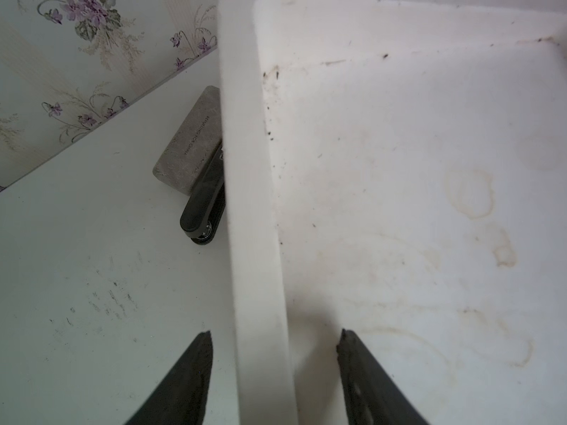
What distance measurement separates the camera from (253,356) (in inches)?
2.73

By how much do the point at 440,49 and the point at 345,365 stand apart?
0.16 meters

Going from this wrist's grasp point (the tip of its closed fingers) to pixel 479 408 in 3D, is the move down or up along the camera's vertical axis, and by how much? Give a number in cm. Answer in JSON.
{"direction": "down", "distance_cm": 2.3}

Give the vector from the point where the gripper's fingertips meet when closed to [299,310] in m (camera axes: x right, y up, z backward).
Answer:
(0.009, 0.012, -0.003)

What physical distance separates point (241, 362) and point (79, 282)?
1.273 ft

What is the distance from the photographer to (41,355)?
0.31 metres

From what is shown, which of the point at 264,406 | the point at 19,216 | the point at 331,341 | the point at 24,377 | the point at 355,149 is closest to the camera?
the point at 264,406

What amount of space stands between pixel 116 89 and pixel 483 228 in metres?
0.51

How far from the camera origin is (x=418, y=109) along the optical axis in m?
0.12

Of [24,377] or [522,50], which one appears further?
[24,377]

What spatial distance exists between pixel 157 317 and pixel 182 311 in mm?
35

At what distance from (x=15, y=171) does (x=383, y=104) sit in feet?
1.80

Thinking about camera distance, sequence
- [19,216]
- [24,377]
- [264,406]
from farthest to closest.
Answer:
1. [19,216]
2. [24,377]
3. [264,406]

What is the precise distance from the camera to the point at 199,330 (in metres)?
0.32

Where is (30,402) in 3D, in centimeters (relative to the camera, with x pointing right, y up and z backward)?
(-32.6, -23.0, -29.9)

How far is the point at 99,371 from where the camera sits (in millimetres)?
308

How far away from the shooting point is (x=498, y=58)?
0.440ft

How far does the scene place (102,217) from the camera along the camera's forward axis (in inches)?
13.94

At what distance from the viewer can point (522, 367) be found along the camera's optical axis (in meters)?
0.10

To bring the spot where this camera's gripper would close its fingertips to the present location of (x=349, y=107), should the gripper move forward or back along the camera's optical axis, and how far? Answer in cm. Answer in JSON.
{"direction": "forward", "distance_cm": 2.8}

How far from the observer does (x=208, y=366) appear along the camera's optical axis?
0.286 ft

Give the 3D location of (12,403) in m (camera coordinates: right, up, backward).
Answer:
(-0.349, -0.231, -0.298)

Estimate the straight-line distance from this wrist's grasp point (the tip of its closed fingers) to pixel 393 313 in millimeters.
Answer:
50

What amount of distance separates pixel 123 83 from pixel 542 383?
54.5 centimetres

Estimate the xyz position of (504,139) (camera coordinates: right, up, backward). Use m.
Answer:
(0.112, 0.035, -0.123)

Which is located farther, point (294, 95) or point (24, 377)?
point (24, 377)

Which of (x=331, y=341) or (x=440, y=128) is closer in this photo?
(x=331, y=341)
